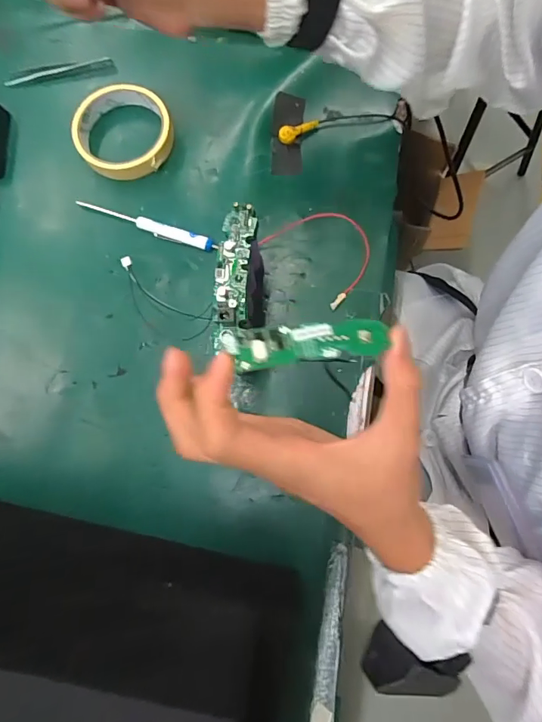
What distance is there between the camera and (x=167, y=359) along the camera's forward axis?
221 millimetres

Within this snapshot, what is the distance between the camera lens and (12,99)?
0.46m

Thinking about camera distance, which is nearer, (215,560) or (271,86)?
(215,560)

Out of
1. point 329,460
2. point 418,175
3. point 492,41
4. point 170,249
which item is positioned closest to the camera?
point 329,460

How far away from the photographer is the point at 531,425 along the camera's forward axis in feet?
1.10

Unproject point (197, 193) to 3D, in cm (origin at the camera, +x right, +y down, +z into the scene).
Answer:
(-6.8, -15.9, 42.7)

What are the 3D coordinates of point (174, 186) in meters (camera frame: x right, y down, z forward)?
(-0.091, -0.166, 0.429)

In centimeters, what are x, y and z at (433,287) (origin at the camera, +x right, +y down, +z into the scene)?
(21.0, -9.5, 56.2)

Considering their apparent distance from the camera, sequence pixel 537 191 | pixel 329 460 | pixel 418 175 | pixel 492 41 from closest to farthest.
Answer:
pixel 329 460 → pixel 492 41 → pixel 418 175 → pixel 537 191

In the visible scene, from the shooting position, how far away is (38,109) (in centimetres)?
46.0

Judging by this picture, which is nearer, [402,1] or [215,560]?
[402,1]

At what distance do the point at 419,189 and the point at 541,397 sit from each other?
2.672ft

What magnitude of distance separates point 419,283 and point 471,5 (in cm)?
32.2

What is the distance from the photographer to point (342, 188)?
16.60 inches

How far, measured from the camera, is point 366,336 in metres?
0.22

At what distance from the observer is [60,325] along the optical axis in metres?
0.41

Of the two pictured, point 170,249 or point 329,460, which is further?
point 170,249

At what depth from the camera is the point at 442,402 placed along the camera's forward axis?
1.578ft

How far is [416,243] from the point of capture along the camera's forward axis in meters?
0.91

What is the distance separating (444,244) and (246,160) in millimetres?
778

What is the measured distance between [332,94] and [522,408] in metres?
0.34

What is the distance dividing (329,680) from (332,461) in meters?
0.23

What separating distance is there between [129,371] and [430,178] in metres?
0.87
